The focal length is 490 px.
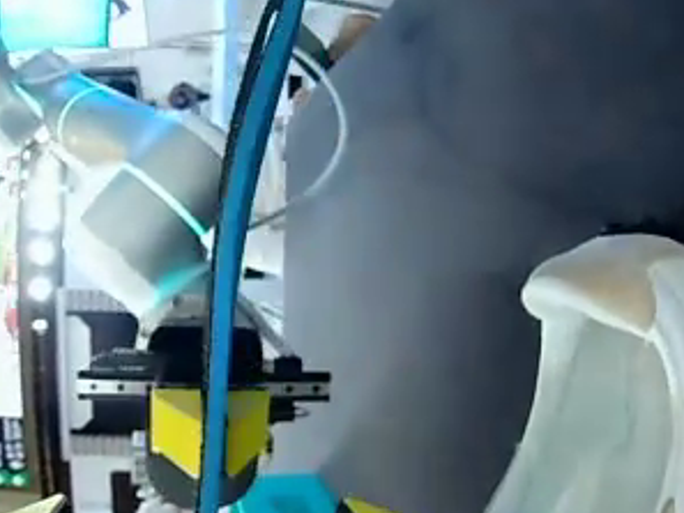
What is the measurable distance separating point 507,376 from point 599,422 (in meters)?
0.15

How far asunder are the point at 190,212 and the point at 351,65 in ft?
1.28

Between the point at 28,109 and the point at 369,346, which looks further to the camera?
the point at 369,346

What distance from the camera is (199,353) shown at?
25.7cm

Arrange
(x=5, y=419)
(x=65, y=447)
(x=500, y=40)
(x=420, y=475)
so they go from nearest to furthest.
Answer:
(x=500, y=40) < (x=420, y=475) < (x=5, y=419) < (x=65, y=447)

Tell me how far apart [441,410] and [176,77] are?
5316 mm

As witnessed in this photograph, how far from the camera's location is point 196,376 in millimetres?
239

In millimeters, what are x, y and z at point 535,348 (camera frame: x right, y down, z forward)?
(138, 58, 319)

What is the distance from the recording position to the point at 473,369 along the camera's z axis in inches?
15.26

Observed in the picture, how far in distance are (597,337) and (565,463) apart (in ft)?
0.20

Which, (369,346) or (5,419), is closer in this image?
(369,346)

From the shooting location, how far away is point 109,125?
39.4cm

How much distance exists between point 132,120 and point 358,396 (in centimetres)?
42.4

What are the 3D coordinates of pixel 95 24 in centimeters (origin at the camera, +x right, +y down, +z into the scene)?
(-62.4, -67.3, 111.7)

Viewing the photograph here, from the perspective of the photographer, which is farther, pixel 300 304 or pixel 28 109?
pixel 300 304

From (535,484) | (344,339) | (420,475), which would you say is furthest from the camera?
(344,339)

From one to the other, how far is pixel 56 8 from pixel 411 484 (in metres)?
1.38

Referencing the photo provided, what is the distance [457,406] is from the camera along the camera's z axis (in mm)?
401

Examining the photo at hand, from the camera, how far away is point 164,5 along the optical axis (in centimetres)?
362.6

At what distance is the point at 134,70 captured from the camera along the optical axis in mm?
4826

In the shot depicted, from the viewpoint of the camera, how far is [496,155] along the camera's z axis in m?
0.37

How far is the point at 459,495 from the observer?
1.225 ft

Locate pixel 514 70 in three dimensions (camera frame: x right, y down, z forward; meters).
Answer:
(0.140, -0.143, 0.342)
